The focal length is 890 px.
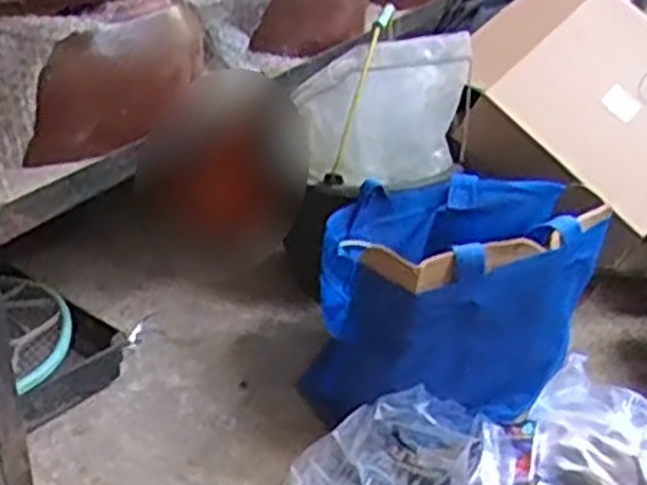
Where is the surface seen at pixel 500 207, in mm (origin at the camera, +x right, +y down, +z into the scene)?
(198, -40, 996)

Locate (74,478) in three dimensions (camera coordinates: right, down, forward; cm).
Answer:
(-25.2, 23.8, 90.5)

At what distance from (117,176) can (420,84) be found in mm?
436

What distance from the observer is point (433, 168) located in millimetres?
1121

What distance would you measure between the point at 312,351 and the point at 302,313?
0.294ft

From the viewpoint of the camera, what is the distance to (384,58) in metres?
1.103

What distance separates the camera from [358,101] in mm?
1063

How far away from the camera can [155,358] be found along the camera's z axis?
107.9 cm

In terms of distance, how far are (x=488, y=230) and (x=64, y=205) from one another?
50.5cm

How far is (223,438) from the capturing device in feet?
3.173

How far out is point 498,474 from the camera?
824 millimetres

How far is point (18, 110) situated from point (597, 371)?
72.4 cm

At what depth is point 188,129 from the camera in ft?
3.660

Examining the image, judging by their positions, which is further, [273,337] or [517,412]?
[273,337]

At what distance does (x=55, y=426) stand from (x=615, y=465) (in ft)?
1.920

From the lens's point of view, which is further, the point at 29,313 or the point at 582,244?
the point at 29,313

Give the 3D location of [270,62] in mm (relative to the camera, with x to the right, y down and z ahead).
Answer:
(-64, -217, 1077)

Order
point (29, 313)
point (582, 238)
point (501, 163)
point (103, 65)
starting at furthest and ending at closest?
point (501, 163), point (29, 313), point (582, 238), point (103, 65)

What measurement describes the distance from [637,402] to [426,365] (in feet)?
0.761

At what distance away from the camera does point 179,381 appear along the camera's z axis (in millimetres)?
1040

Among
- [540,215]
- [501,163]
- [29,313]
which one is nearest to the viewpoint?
[540,215]

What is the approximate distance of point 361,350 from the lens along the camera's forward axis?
948mm

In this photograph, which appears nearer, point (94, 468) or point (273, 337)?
point (94, 468)
